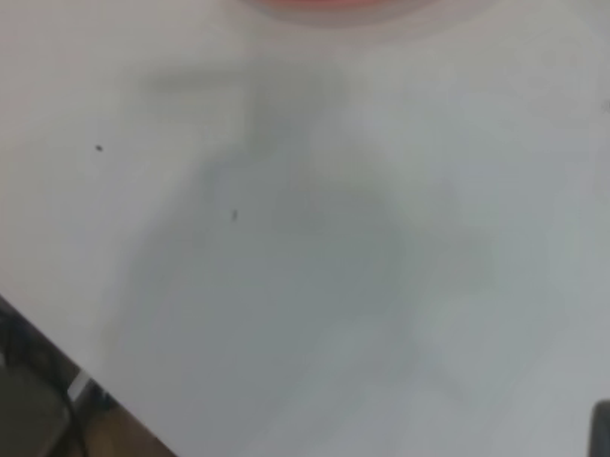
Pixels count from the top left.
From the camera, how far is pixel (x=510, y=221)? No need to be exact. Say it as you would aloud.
Forty centimetres
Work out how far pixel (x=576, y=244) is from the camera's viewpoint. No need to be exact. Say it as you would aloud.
Thirty-eight centimetres
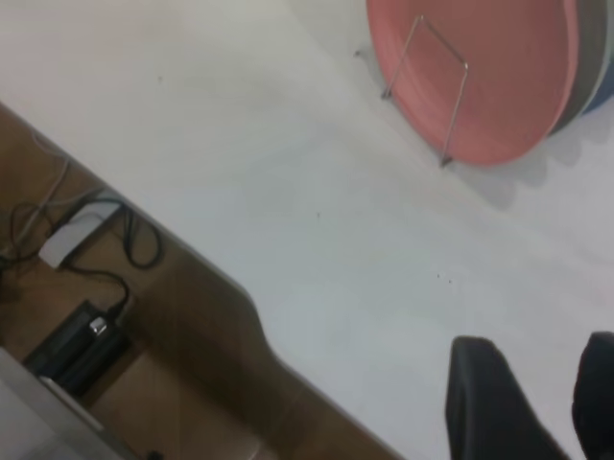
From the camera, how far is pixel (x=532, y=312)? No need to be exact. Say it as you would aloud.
Forty-three centimetres
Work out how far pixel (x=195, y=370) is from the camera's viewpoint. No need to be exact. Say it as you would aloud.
One hundred twenty-six centimetres
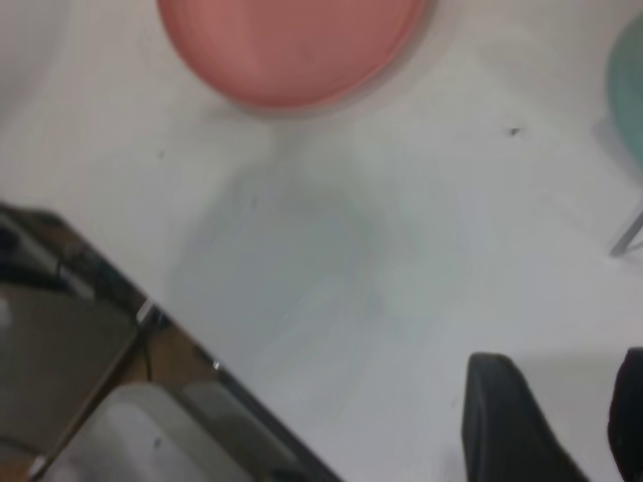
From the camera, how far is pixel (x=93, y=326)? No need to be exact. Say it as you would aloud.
One hundred twenty-six centimetres
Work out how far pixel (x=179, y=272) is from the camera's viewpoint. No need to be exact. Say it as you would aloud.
Forty-four centimetres
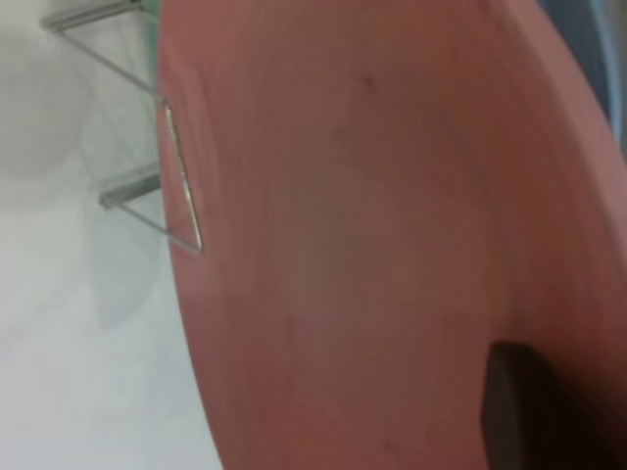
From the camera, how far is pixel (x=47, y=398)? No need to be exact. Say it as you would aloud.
Thirty-two centimetres
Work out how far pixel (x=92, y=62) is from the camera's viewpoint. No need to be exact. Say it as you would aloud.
Twenty-eight centimetres
